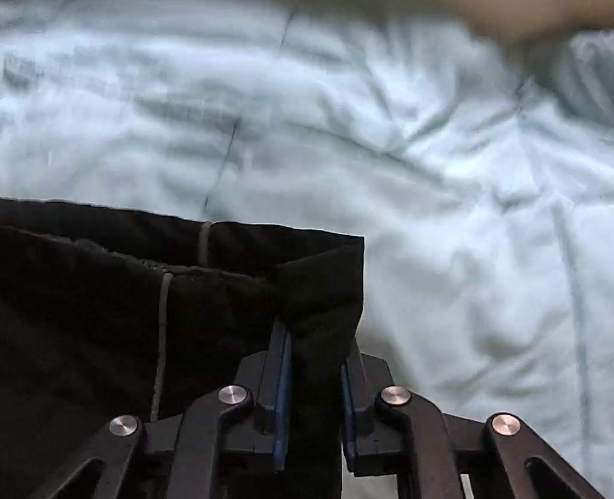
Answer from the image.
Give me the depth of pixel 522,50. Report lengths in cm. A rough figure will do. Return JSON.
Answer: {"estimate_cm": 42}
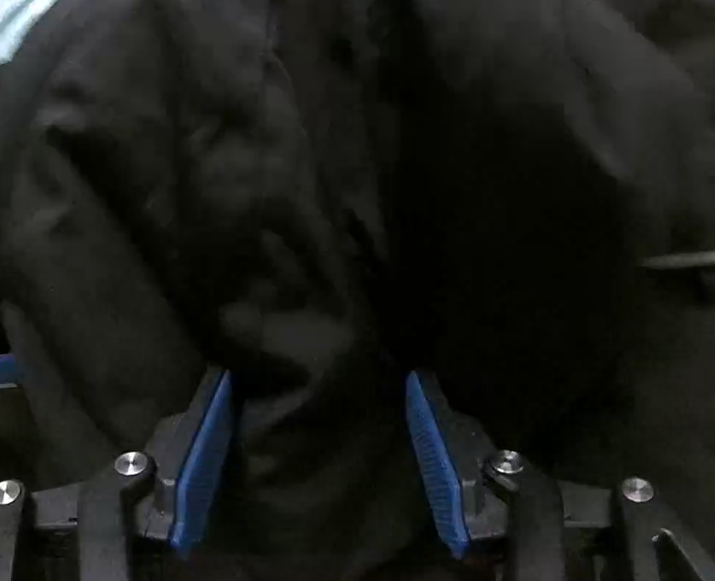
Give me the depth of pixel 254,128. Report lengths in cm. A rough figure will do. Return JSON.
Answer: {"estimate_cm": 11}
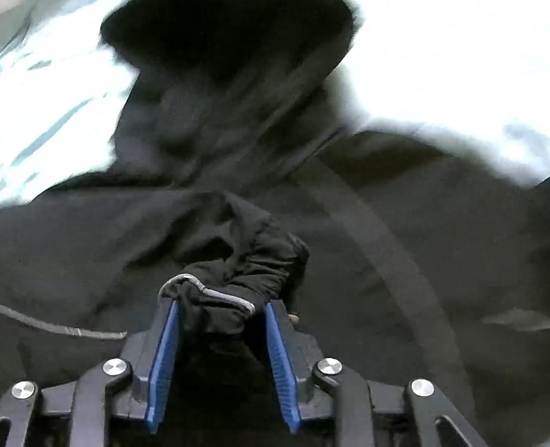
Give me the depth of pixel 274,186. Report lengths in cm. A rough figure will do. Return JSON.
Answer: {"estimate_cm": 25}
